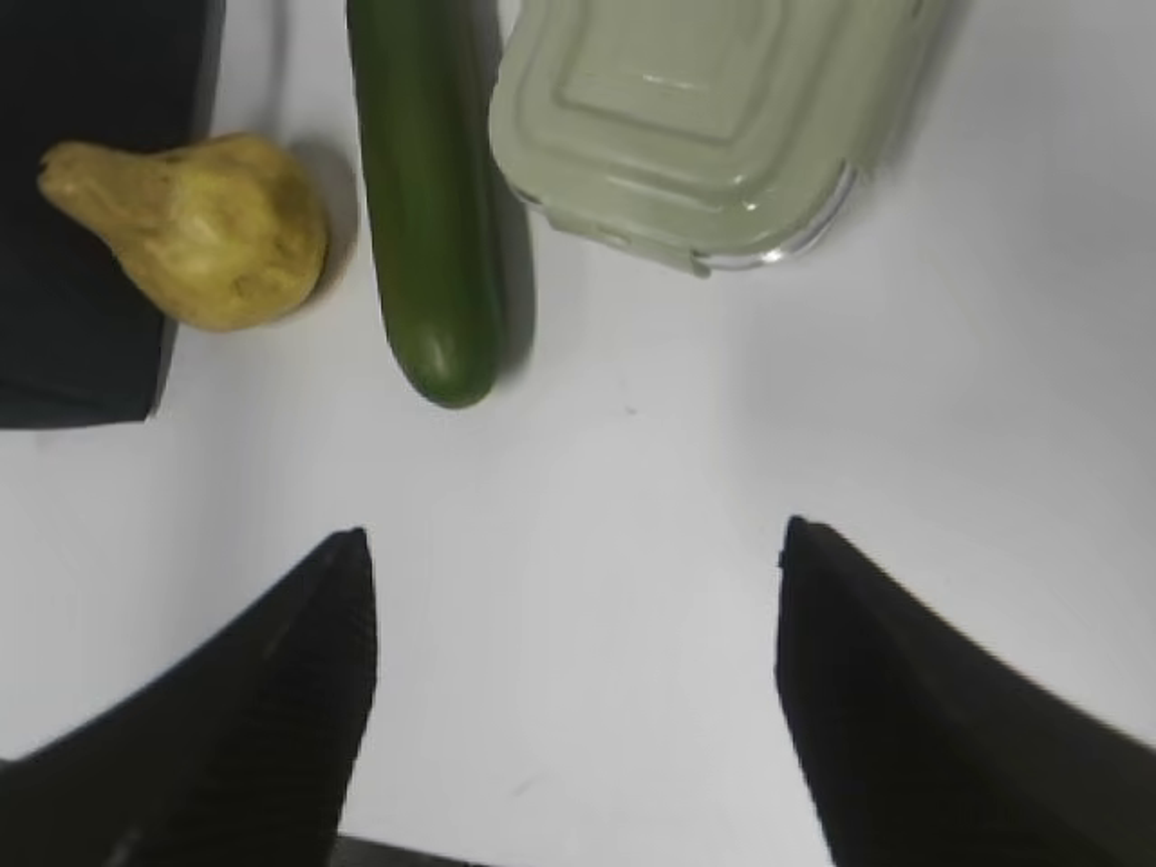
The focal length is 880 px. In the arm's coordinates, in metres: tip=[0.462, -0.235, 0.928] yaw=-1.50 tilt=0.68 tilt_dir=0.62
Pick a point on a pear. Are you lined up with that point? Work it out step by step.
Pear: at (214, 224)
Where the gripper would land if lowered vertically: (762, 552)
Offset right in the picture ≈ -0.166 m
Offset up in the picture ≈ 0.107 m
Picture right, in the arm's axes = (cos(yaw), sin(yaw)) = (cos(-1.50), sin(-1.50)) = (0.071, -0.997)
Picture up, in the arm's axes = (-sin(yaw), cos(yaw)) = (0.997, 0.071)
Move = offset right × picture right + offset up × picture up = -0.166 × (0.071, -0.997) + 0.107 × (0.997, 0.071) = (0.095, 0.173) m
Target = tip + move = (0.462, -0.235) + (0.095, 0.173) = (0.557, -0.062) m
Distance to move = √(0.095² + 0.173²) = 0.197 m
Lined up (within 0.02 m)? 0.197 ≥ 0.02, so no
